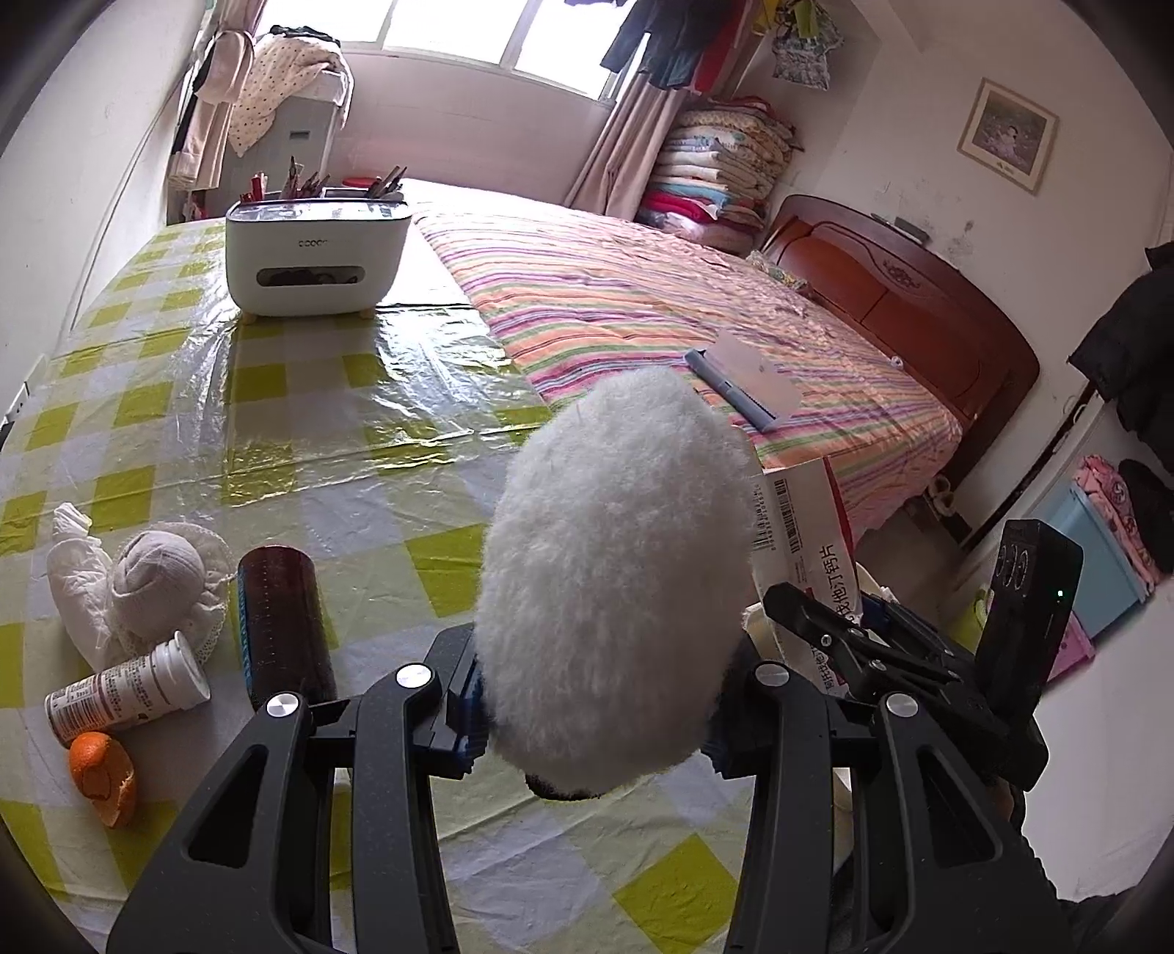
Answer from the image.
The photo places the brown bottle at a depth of 0.148 meters.
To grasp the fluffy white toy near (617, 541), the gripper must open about 0.051 meters.
